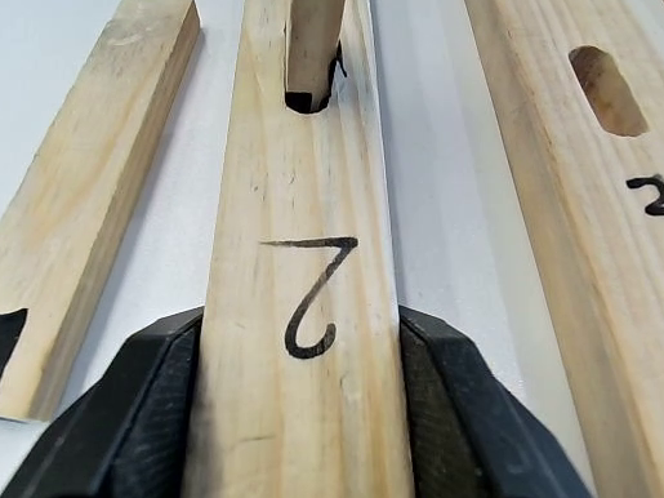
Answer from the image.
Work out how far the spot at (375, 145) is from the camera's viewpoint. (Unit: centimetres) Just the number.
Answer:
10.6
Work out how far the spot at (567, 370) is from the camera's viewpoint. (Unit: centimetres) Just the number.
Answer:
10.1
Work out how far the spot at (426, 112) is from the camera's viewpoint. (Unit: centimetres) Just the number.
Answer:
14.8
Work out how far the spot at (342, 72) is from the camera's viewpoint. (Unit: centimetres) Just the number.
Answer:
11.6
